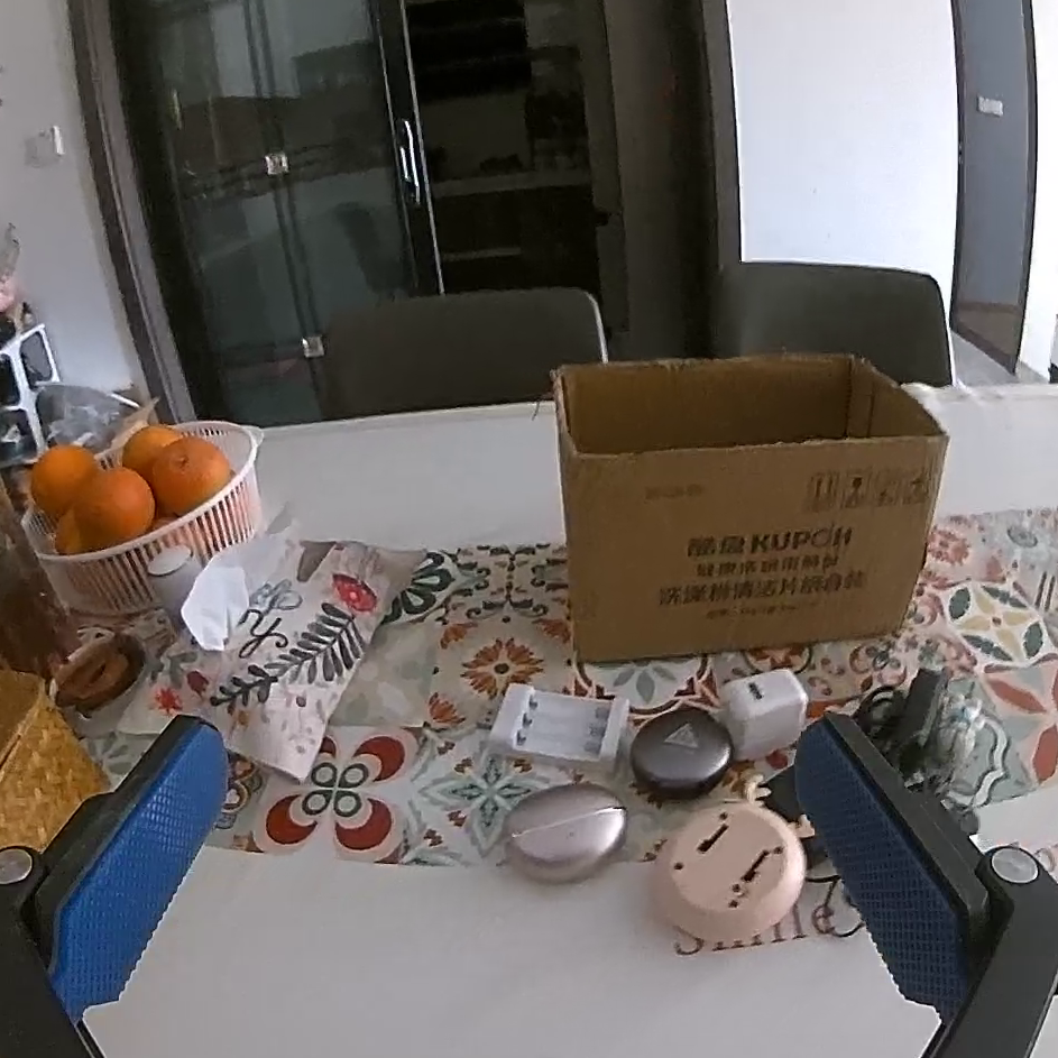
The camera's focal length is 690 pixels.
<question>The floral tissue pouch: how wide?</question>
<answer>Close to 8.0 centimetres.</answer>
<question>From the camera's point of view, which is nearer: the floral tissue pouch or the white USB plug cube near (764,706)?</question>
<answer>The white USB plug cube.</answer>
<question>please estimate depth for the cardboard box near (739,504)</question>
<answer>About 36.4 centimetres.</answer>
